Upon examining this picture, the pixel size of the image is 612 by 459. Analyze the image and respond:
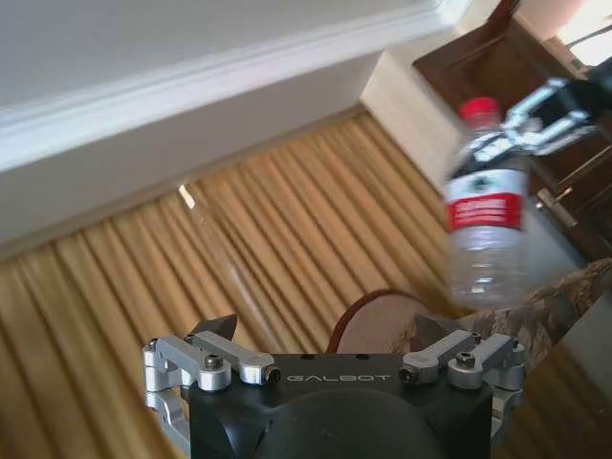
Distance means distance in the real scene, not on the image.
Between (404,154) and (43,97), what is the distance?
7.987 ft

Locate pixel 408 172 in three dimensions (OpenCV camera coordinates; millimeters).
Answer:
(821, -505, 3046)

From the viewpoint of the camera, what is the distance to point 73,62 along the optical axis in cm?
152.2

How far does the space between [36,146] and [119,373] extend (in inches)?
46.79

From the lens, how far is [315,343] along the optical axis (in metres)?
2.32

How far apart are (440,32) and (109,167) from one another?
2.33 m

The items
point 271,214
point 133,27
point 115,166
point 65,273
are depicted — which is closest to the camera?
point 133,27

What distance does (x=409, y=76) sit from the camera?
2298mm

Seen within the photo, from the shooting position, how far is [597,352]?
2131mm

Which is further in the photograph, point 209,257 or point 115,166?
point 209,257

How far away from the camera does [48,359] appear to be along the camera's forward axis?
1.93 meters

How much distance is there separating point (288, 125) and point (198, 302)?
1.31 metres

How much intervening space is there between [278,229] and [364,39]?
1337 mm

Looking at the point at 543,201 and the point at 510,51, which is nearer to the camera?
the point at 543,201

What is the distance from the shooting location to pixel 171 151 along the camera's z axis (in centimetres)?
203.9

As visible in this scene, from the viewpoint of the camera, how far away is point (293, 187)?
2.78m

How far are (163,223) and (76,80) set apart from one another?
983mm

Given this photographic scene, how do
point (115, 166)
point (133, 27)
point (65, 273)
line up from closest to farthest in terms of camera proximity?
point (133, 27) → point (115, 166) → point (65, 273)

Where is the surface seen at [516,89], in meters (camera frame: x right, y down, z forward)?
(1.237, -0.860, 2.204)

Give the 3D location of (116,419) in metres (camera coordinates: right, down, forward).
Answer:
(-0.968, 0.934, 1.891)

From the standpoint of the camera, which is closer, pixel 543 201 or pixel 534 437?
pixel 543 201

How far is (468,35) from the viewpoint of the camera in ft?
7.58

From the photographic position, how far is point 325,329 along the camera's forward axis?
7.850 ft
